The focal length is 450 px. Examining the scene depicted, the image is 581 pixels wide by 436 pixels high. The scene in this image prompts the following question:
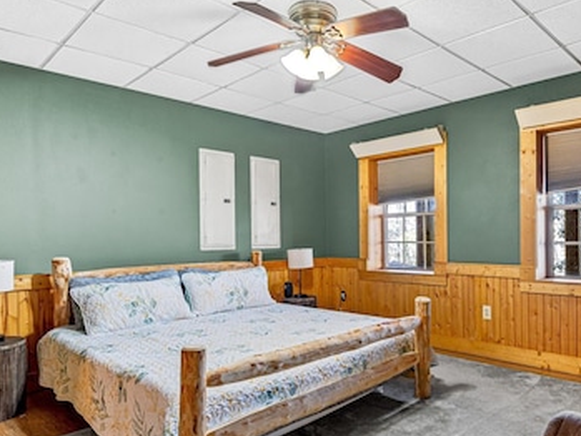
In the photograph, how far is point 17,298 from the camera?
3919 mm

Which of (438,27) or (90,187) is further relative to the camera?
(90,187)

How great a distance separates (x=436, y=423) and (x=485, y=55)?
108 inches

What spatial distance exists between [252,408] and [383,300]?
10.7ft

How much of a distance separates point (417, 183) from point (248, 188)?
1.93 meters

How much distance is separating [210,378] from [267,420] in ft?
1.35

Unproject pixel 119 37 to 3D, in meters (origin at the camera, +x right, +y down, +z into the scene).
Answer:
(-1.13, -1.22, 3.47)

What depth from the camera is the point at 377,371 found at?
2890 mm

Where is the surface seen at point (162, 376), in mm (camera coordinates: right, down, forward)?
(-618, 801, 2316)

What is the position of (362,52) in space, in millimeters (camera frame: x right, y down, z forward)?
(434, -943, 2661)

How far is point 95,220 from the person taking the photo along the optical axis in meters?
4.38

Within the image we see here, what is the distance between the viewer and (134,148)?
4.61 metres

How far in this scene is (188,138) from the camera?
4.94 m

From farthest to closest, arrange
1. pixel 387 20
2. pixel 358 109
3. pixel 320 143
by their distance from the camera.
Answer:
pixel 320 143 → pixel 358 109 → pixel 387 20

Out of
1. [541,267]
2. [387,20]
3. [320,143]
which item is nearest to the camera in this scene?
[387,20]

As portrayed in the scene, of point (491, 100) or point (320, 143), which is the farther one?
point (320, 143)

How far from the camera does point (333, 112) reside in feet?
16.7

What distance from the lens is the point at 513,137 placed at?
408cm

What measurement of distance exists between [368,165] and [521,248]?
219 centimetres

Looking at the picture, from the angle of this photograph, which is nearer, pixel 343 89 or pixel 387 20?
pixel 387 20

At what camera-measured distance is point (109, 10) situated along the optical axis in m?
3.10

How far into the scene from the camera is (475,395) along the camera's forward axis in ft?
10.6

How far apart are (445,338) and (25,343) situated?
12.1 ft
